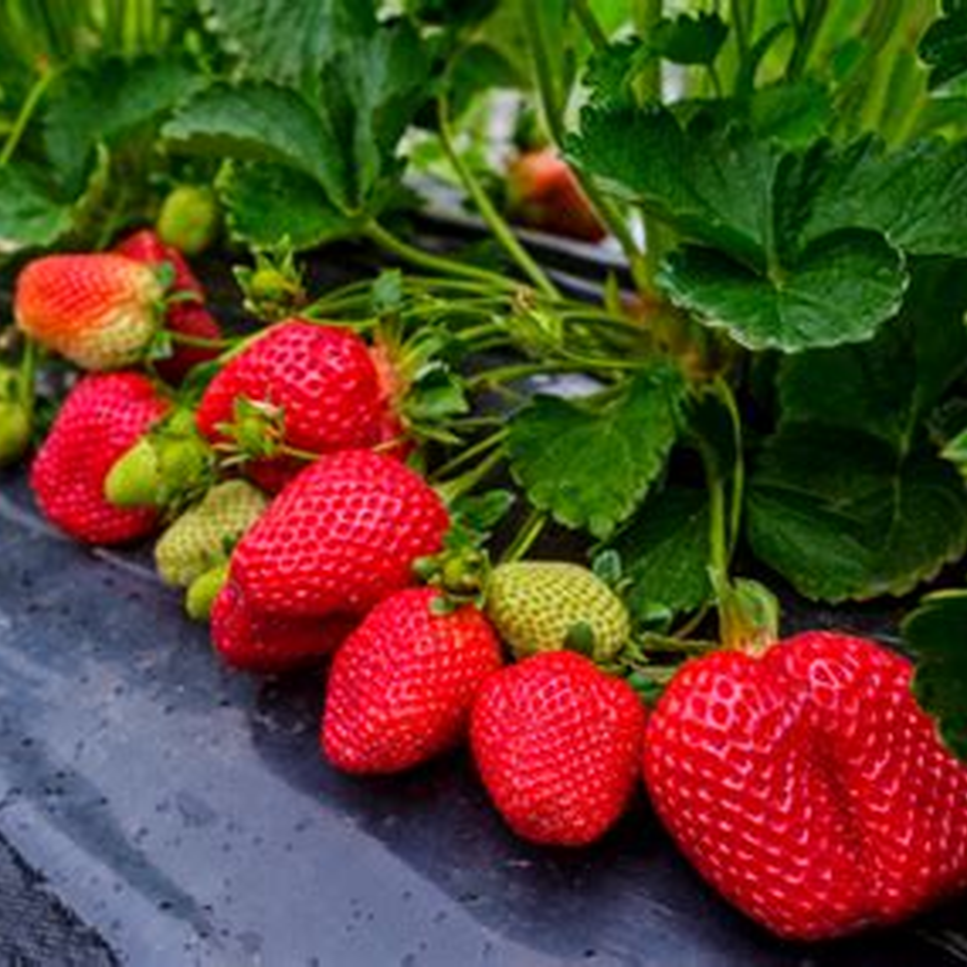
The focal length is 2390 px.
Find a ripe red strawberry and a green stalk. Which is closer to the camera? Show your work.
Ripe red strawberry: pixel (816, 788), depth ≈ 39.2 cm
Green stalk: pixel (490, 208), depth ≈ 55.8 cm
Comparison: 39.2 < 55.8
Closer: ripe red strawberry
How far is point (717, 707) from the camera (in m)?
0.393
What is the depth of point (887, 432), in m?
0.483
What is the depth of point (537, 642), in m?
0.425
